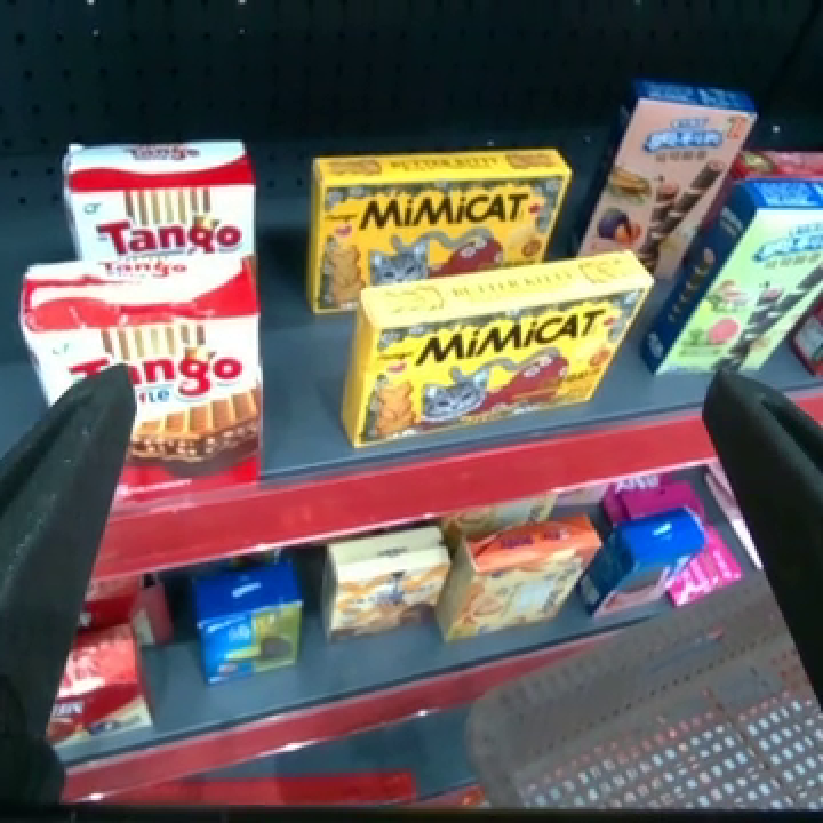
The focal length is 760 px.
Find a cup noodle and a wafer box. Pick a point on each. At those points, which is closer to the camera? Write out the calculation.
Cup noodle: pixel (158, 197), depth ≈ 40.5 cm
Wafer box: pixel (158, 312), depth ≈ 33.5 cm
Depths: 33.5 < 40.5
Closer to the camera: wafer box
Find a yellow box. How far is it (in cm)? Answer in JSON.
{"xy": [424, 216], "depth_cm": 51.4}
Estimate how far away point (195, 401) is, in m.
0.38
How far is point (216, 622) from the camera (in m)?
0.70
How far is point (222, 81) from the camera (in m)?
0.56
